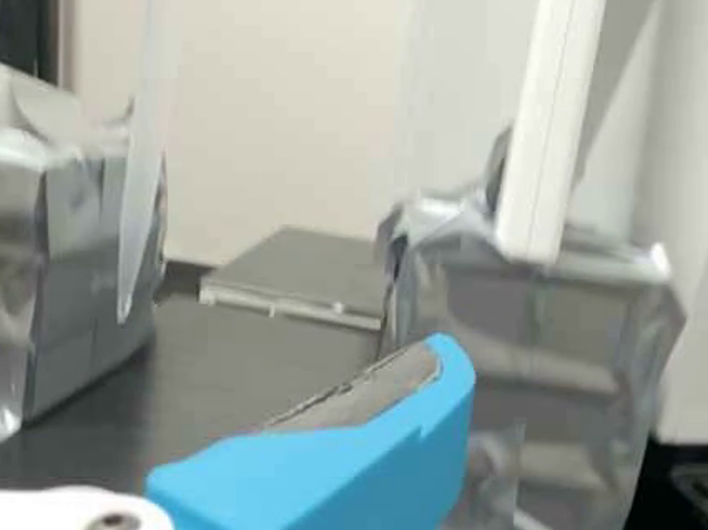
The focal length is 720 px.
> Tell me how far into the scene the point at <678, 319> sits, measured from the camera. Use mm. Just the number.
232
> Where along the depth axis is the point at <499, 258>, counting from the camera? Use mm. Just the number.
227
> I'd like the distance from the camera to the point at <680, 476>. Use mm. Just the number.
271
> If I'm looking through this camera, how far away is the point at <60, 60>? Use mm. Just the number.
1281
